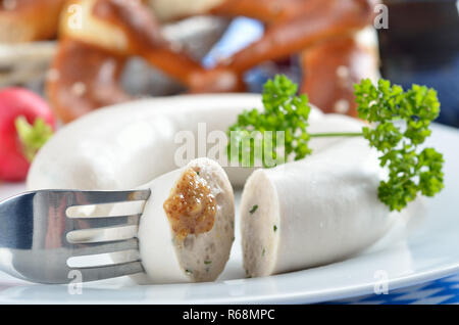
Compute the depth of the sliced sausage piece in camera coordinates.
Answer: Approximately 26.5 centimeters.
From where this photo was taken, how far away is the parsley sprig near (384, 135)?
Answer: Approximately 29.5 centimeters.
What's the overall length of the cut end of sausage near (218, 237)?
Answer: Approximately 3.4 centimeters.
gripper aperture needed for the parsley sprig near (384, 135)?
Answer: Approximately 3.7 centimeters.
